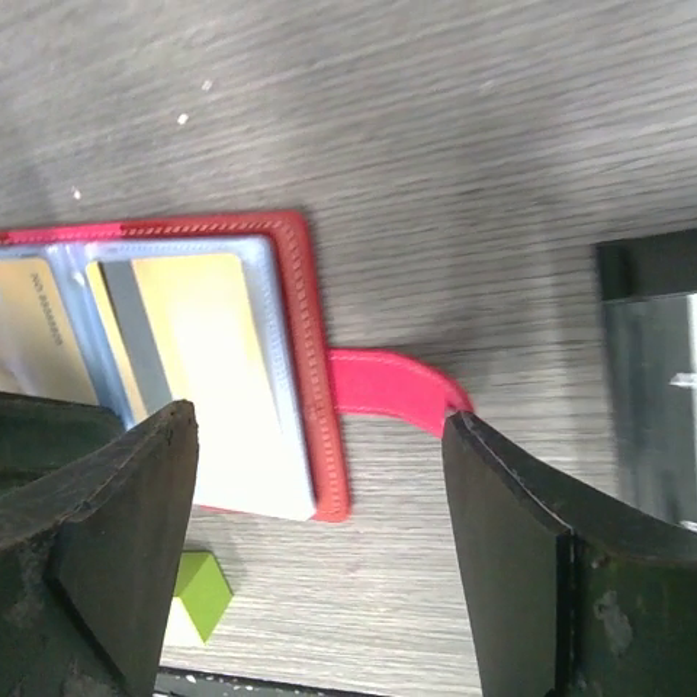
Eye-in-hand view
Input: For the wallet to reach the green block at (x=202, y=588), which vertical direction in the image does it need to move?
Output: Down
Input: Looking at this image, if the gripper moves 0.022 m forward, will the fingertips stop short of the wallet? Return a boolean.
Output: True
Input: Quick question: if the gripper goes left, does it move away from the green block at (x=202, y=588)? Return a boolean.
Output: False
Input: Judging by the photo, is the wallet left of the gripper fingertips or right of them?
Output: Left
